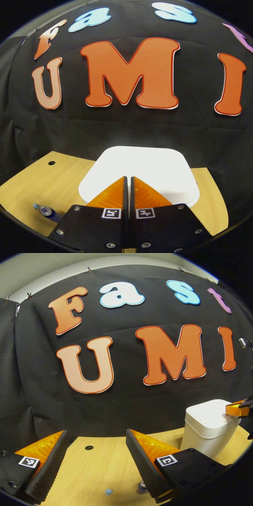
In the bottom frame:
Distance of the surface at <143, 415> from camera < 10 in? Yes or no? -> No.
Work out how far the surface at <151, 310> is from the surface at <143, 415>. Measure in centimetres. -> 61.6 cm.
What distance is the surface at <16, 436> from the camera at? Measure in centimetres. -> 37.0 cm.
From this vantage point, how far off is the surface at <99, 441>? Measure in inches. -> 23.4 in.
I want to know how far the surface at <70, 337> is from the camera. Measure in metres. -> 0.541 m.
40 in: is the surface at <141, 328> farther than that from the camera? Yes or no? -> No.
